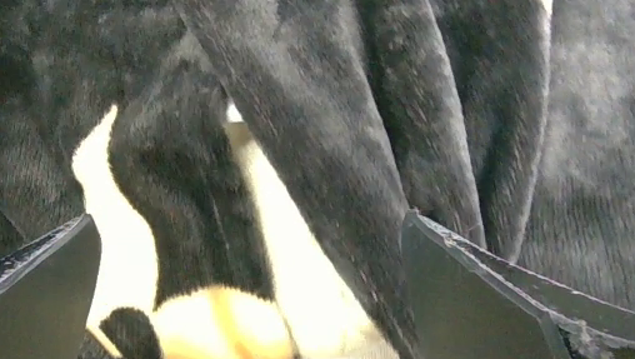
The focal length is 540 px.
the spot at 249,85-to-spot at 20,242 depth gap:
1.5 inches
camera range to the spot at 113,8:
8.2 inches
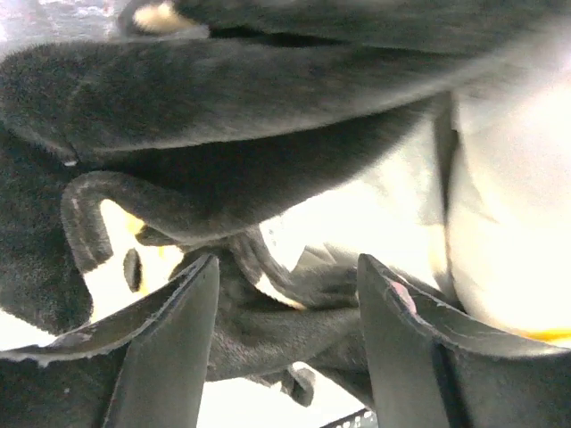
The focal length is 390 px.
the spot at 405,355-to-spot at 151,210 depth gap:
3.2 inches
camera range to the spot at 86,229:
7.0 inches
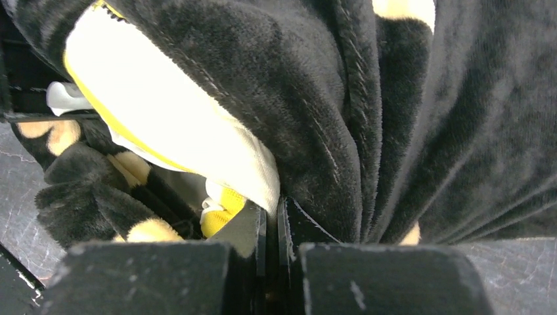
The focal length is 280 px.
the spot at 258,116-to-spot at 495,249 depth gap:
7.1 inches
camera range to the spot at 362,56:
5.4 inches
